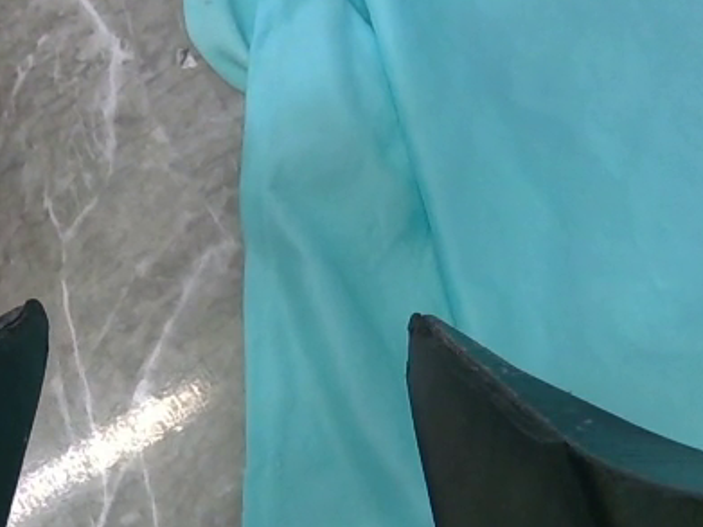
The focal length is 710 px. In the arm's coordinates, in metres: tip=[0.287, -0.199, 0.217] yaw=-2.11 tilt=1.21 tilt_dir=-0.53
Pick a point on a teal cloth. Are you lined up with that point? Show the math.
Teal cloth: pixel (525, 40)
Going straight down, the gripper lands at: (253, 414)
Error right in the picture ≈ 0.150 m
Error up in the picture ≈ 0.205 m
Picture right, in the arm's axes = (cos(yaw), sin(yaw)) = (cos(-2.11), sin(-2.11)) = (-0.513, -0.858)
Picture up, in the arm's axes = (-sin(yaw), cos(yaw)) = (0.858, -0.513)
Move = error right × picture right + error up × picture up = 0.150 × (-0.513, -0.858) + 0.205 × (0.858, -0.513) = (0.099, -0.234) m
New position = tip + move = (0.287, -0.199) + (0.099, -0.234) = (0.386, -0.433) m
Distance to move = √(0.099² + (-0.234)²) = 0.254 m
Lined up (within 0.02 m)? 0.254 ≥ 0.02, so no
